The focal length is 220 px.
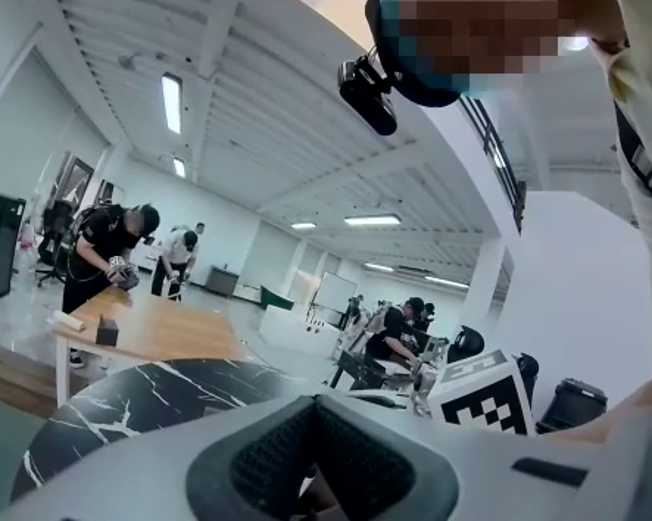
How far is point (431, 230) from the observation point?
12.781ft

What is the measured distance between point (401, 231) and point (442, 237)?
86.0 cm

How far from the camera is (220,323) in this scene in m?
1.702

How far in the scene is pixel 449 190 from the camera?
2.598m

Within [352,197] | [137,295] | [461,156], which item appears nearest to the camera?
[137,295]

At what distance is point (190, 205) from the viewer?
5149mm

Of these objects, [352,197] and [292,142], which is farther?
[352,197]

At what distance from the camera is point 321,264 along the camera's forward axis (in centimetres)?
590.2

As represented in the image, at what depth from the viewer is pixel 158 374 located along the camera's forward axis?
14.85 inches

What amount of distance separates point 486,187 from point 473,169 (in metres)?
0.369

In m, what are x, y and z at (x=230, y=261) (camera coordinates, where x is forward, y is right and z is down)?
(5.625, -2.541, -0.017)

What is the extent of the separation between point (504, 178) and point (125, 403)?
170.83 inches

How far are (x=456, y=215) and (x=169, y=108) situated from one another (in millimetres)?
3963

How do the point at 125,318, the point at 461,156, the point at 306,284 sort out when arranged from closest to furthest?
the point at 125,318
the point at 461,156
the point at 306,284

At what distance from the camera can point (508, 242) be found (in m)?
2.644

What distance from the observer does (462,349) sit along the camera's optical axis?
1.258 meters

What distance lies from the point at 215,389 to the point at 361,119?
244.2 cm

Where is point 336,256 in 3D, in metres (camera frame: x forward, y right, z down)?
(6.037, 0.280, -0.104)

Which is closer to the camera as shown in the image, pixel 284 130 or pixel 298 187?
pixel 284 130

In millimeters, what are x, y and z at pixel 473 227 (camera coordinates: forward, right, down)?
(3160, 2285, -562)

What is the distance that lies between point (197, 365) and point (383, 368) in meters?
1.663

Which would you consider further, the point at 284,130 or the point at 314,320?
the point at 314,320

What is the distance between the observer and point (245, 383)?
50.3cm
